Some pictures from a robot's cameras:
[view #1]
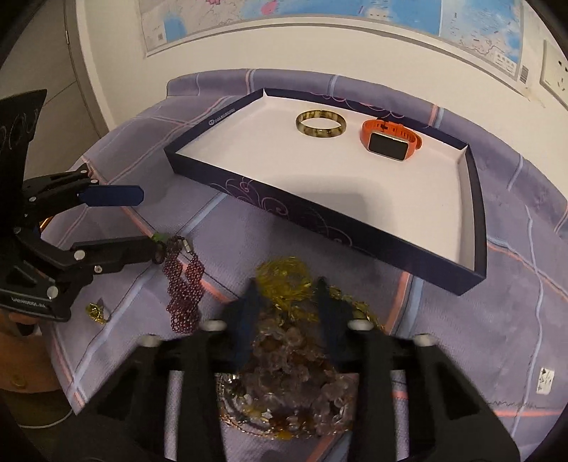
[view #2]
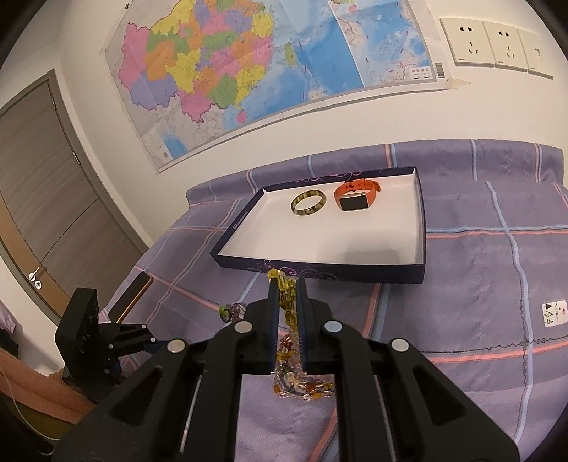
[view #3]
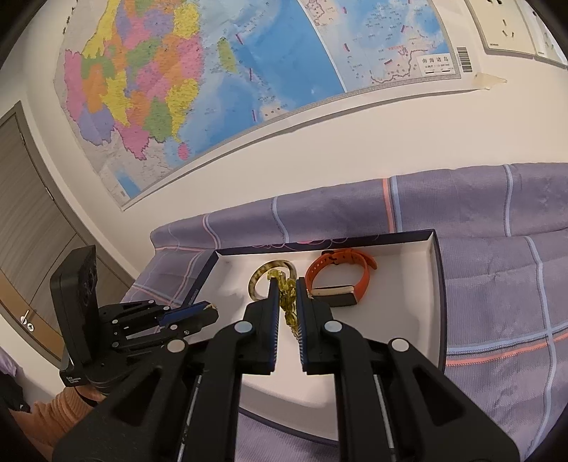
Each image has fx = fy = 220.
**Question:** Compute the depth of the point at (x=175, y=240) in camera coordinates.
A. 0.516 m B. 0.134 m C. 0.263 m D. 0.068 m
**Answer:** A

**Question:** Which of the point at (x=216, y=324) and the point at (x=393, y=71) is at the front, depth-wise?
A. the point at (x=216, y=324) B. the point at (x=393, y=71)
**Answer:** B

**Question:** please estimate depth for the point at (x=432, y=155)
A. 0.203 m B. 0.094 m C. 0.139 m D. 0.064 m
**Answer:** A

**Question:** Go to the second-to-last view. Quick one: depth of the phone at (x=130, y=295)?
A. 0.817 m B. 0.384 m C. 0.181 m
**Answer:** B

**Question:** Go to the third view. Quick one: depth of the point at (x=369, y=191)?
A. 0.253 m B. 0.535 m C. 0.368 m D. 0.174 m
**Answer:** A

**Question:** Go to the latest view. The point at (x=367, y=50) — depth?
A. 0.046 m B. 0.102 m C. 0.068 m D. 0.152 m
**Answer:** D

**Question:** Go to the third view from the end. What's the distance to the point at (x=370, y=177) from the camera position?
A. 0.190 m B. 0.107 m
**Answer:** A

